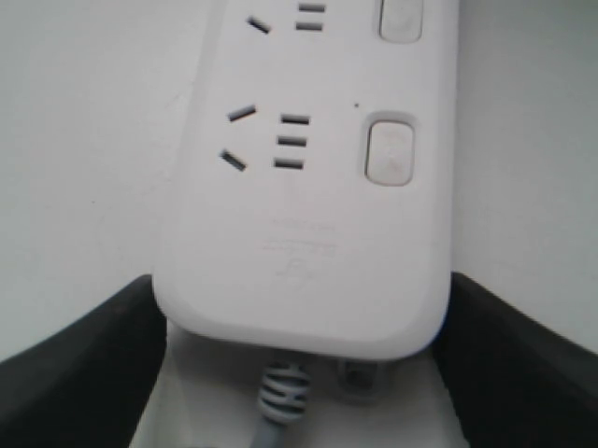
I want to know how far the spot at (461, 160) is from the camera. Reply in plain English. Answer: The camera is 14.6 centimeters from the spot at (461, 160).
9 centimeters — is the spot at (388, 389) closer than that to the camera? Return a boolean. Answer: False
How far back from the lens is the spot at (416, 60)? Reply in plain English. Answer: Around 11.6 centimeters.
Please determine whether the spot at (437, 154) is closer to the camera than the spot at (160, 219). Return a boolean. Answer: True
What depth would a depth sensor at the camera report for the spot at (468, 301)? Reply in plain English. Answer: Looks like 10.0 centimeters.
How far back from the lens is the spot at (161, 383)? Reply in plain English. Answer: Estimated at 9.0 centimeters.
